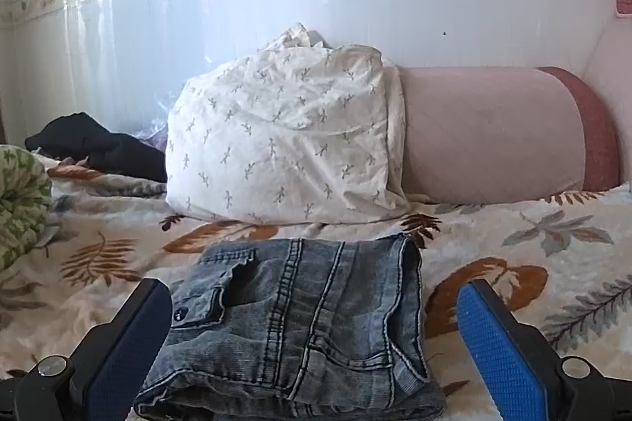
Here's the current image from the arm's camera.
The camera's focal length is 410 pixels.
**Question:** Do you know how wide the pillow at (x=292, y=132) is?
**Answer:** 39.6 cm

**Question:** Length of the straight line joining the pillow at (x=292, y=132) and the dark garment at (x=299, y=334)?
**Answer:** 35.9 cm

